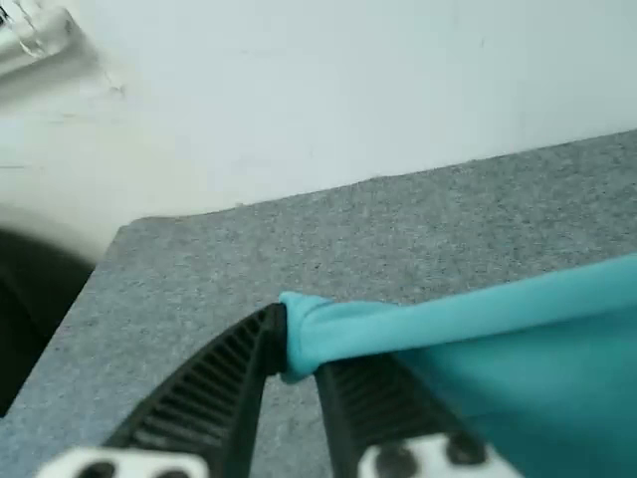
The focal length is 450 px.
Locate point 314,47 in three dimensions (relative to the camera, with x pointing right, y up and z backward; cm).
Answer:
(0.4, 17.3, -41.8)

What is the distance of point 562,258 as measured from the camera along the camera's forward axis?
33.1 cm

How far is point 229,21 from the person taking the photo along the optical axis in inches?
15.84

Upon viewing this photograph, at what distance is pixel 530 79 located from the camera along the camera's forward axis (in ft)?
1.402

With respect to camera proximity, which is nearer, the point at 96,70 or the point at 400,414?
the point at 400,414

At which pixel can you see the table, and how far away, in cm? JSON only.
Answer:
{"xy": [200, 270], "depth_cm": 46.3}

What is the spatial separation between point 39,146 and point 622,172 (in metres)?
0.581

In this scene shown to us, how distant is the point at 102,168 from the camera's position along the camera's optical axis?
1.760 ft

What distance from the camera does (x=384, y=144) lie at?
484 mm

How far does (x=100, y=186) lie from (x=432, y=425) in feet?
1.829

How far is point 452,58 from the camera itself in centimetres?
42.1

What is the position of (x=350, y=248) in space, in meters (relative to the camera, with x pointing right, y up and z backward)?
(0.038, -0.012, -0.417)

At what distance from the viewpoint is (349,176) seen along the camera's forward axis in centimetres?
51.4

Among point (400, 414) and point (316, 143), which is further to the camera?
point (316, 143)

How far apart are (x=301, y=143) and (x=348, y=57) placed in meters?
0.106

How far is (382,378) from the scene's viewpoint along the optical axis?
10.4cm

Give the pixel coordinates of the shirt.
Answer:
(478, 340)
